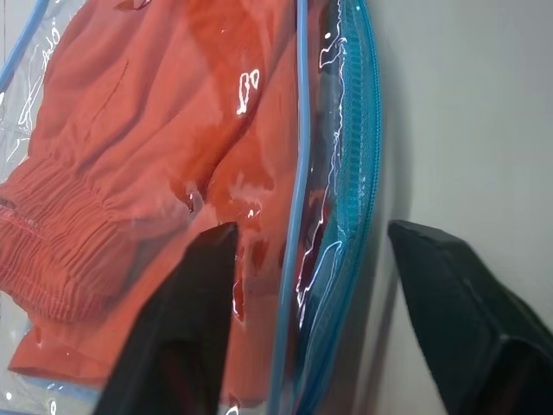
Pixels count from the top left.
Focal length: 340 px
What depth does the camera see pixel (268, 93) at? About 10.9 cm.
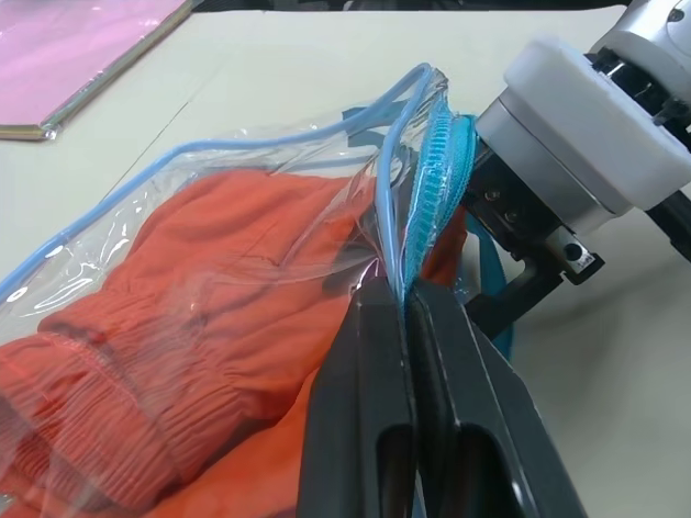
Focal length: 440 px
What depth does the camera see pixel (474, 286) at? About 21.8 cm.
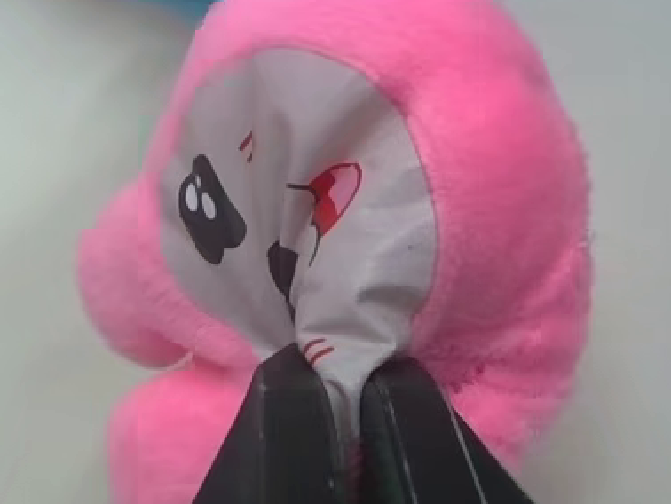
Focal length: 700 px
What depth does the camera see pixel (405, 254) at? About 8.5 cm.
